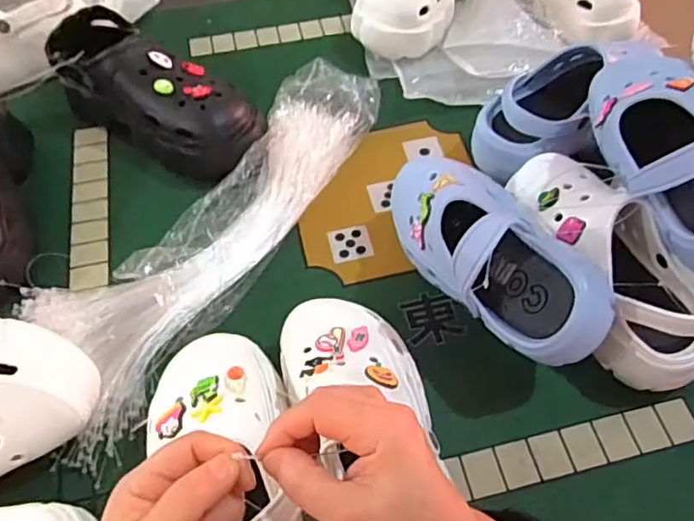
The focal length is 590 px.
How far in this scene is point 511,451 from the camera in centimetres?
49.3

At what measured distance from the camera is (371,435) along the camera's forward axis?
0.291m

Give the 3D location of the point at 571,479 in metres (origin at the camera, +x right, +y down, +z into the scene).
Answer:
(0.194, 0.188, 0.474)

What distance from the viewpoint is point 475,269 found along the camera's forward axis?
422mm

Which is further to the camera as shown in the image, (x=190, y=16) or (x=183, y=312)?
(x=190, y=16)

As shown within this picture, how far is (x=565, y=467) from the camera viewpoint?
1.575 feet

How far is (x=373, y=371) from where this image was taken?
449 millimetres

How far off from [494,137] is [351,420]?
0.433 meters

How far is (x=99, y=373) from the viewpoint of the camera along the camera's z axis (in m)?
0.543

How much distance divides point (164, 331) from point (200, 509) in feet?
0.982

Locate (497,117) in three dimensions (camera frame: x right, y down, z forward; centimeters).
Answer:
(16.6, -15.2, 64.1)

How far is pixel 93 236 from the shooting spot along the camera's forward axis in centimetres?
68.0

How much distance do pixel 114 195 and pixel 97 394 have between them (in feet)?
0.880

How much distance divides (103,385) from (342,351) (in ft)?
0.734

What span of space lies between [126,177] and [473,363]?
45.6 centimetres

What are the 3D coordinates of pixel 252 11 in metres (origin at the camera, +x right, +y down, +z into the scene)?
(-0.132, -0.360, 0.921)

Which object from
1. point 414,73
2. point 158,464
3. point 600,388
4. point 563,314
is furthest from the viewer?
point 414,73

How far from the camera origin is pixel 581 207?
20.72 inches

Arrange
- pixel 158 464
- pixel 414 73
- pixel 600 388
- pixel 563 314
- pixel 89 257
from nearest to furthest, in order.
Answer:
pixel 158 464 < pixel 563 314 < pixel 600 388 < pixel 89 257 < pixel 414 73

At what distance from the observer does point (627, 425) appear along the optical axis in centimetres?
49.8

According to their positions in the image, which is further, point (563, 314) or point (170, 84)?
point (170, 84)

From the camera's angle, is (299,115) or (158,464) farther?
(299,115)

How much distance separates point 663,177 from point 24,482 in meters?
0.587
